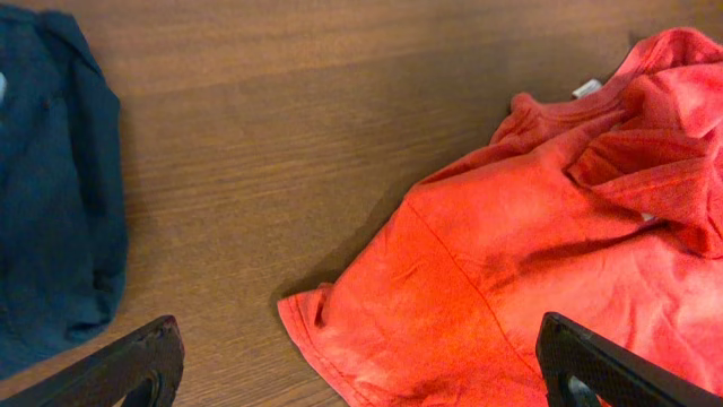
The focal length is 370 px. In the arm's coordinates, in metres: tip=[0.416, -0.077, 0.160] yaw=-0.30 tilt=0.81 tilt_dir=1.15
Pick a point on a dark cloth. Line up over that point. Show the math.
Dark cloth: at (63, 239)
Going straight down, the gripper lands at: (330, 336)
Gap right in the image ≈ -0.161 m
Gap up in the image ≈ 0.051 m
Image right, in the arm's axes = (cos(yaw), sin(yaw)) = (cos(-0.30), sin(-0.30)) = (0.955, -0.296)
Image up, in the arm's axes = (-sin(yaw), cos(yaw)) = (0.296, 0.955)
Move = gap right · image right + gap up · image up = -0.161 · (0.955, -0.296) + 0.051 · (0.296, 0.955) = (-0.139, 0.096) m
New position = tip + move = (0.416, -0.077) + (-0.139, 0.096) = (0.277, 0.019) m
Length of the move = √((-0.139)² + 0.096²) = 0.169 m
Lined up before the move (within 0.02 m)? 0.169 ≥ 0.02, so no
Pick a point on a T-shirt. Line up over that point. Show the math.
T-shirt: at (566, 224)
Going straight down, the gripper lands at: (330, 336)
Gap right in the image ≈ 0.187 m
Gap up in the image ≈ 0.087 m
Image right, in the arm's axes = (cos(yaw), sin(yaw)) = (cos(-0.30), sin(-0.30)) = (0.955, -0.296)
Image up, in the arm's axes = (-sin(yaw), cos(yaw)) = (0.296, 0.955)
Move = gap right · image right + gap up · image up = 0.187 · (0.955, -0.296) + 0.087 · (0.296, 0.955) = (0.204, 0.028) m
New position = tip + move = (0.416, -0.077) + (0.204, 0.028) = (0.620, -0.049) m
Length of the move = √(0.204² + 0.028²) = 0.206 m
Lined up before the move (within 0.02 m)? 0.206 ≥ 0.02, so no
